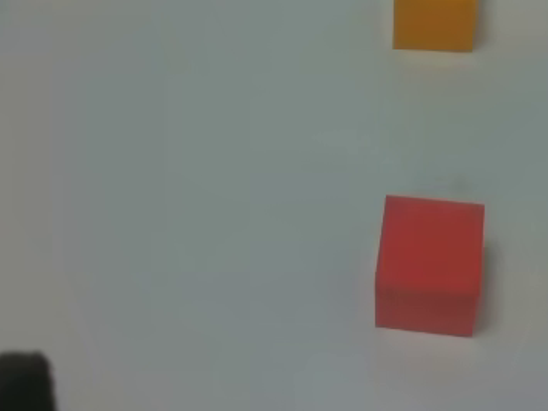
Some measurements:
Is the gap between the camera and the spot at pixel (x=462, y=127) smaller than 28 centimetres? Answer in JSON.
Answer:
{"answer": false}
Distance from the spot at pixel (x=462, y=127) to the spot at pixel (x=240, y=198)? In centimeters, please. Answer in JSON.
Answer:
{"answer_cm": 10.3}
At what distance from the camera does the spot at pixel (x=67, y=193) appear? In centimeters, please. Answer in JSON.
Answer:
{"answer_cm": 40.1}
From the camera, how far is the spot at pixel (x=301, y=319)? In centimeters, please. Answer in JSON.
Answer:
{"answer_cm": 36.0}
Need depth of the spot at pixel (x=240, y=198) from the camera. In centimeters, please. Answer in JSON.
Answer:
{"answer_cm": 39.3}
